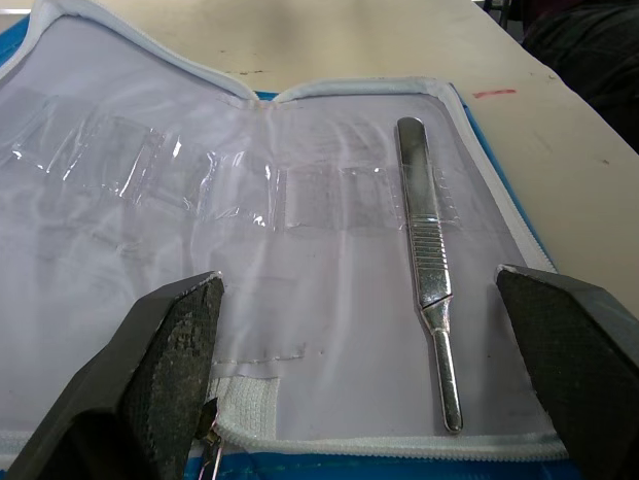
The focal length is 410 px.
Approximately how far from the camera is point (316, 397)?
0.276ft

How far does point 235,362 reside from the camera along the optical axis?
0.090 metres

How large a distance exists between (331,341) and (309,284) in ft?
0.056

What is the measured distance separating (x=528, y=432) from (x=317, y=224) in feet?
0.237

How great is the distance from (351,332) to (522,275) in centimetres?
4.0

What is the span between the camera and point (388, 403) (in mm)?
82

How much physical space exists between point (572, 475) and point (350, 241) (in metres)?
0.070

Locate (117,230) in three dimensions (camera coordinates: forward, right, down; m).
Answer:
(0.109, -0.054, -0.003)

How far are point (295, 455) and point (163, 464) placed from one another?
0.025 m

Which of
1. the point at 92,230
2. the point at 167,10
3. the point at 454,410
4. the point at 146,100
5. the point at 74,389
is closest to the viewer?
the point at 74,389

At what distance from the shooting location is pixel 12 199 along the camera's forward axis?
0.108 m

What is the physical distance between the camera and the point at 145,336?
0.207 feet

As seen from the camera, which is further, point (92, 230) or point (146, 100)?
point (146, 100)

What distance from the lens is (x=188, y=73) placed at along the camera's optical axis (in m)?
0.169

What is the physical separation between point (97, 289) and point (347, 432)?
67 millimetres

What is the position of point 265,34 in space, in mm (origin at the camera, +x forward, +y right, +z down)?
(250, -33, -127)

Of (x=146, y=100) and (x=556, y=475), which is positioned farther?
(x=146, y=100)

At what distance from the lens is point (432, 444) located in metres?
0.076

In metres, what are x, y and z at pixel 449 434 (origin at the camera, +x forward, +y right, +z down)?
(0.077, 0.025, 0.037)

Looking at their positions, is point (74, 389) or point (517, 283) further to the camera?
point (517, 283)

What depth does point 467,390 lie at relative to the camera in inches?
3.30

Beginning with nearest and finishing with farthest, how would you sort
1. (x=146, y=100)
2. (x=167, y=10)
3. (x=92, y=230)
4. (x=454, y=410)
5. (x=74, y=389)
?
(x=74, y=389) → (x=454, y=410) → (x=92, y=230) → (x=146, y=100) → (x=167, y=10)

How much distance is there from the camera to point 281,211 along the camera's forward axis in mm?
122
